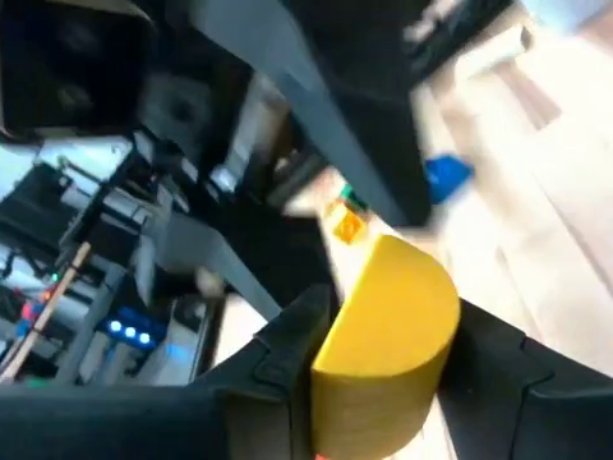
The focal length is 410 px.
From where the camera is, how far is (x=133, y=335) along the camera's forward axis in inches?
143.37

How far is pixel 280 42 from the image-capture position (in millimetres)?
98

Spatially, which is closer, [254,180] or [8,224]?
[254,180]

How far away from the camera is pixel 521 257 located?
27.2 centimetres

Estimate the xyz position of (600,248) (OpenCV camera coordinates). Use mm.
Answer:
(175, 11, 233)

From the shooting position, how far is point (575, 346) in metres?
0.21

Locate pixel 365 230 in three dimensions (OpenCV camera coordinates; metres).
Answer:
(0.064, 0.001, 0.439)

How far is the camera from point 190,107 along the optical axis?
14.2 centimetres

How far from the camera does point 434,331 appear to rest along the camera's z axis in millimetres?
76

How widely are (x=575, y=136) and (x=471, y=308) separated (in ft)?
0.90

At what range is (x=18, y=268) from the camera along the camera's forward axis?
3912mm

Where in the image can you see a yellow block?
[385,325]

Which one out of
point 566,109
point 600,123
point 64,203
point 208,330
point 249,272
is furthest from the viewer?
point 64,203

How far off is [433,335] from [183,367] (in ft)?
10.62

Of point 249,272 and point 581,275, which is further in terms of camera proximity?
point 581,275

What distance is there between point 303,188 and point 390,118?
1.786ft

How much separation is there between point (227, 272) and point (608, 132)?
0.28 m

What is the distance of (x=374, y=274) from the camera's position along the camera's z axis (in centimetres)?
8.6
